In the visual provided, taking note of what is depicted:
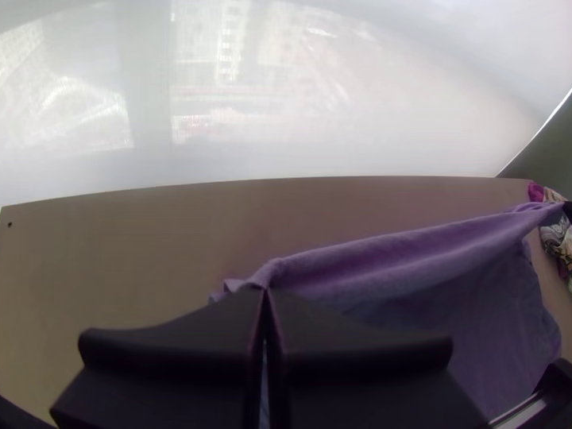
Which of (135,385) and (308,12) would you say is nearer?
(135,385)

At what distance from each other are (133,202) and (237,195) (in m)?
0.11

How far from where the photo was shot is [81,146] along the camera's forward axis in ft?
1.36

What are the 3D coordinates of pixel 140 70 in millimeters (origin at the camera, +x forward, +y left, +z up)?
(359, 234, 241)

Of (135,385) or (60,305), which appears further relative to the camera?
(60,305)

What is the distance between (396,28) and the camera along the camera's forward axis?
40.4cm

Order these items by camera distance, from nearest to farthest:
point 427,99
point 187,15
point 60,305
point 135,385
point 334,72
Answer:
point 135,385
point 60,305
point 187,15
point 334,72
point 427,99

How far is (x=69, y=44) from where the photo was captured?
257 millimetres

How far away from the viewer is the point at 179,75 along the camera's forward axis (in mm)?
395

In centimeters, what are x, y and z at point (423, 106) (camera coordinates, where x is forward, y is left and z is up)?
(57.9, -34.4, 26.4)

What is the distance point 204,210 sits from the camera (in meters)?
0.26

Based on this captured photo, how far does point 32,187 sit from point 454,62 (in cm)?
101.8

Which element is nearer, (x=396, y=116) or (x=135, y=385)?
(x=135, y=385)

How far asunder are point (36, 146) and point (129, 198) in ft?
1.19

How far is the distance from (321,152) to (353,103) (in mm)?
144

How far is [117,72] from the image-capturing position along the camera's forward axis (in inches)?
13.50

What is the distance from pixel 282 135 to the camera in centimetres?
56.6

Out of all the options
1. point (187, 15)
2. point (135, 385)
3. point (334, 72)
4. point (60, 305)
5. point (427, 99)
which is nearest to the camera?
point (135, 385)

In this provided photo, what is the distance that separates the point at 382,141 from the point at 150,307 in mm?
631

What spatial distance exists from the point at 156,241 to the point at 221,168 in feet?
1.27

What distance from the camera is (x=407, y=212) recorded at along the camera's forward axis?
1.102 feet

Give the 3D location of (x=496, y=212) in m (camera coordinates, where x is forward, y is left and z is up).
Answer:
(0.415, -0.407, 0.006)

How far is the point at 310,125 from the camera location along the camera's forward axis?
566mm
